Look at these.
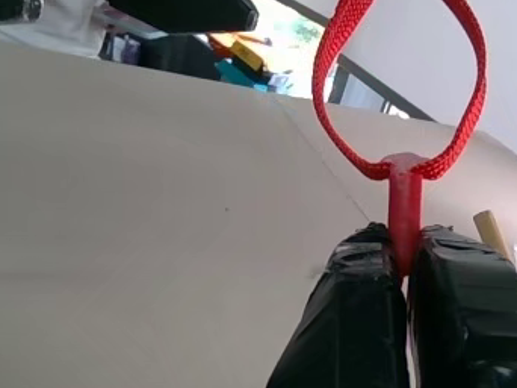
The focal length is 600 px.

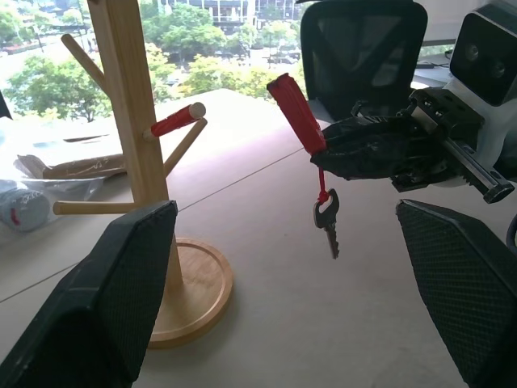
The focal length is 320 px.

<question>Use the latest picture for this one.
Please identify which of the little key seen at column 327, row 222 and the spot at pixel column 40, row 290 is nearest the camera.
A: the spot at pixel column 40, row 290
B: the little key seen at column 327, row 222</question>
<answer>B</answer>
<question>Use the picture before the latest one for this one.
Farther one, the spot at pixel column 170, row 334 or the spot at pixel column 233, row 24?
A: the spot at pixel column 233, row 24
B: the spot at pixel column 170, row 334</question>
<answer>B</answer>
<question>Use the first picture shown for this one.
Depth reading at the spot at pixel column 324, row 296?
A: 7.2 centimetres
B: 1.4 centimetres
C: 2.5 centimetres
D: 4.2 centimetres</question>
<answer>A</answer>
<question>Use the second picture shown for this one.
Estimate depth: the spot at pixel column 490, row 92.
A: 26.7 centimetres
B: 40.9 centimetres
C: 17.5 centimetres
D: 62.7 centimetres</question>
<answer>C</answer>
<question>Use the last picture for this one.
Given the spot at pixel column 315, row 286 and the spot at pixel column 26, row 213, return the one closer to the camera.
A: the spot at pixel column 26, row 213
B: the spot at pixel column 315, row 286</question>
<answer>B</answer>
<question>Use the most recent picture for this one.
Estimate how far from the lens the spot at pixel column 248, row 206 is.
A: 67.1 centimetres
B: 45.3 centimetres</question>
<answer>B</answer>
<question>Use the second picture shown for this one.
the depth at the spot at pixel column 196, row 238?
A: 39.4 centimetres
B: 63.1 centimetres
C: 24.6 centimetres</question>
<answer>A</answer>
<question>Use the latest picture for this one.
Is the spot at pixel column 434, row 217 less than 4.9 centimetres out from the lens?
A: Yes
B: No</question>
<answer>B</answer>
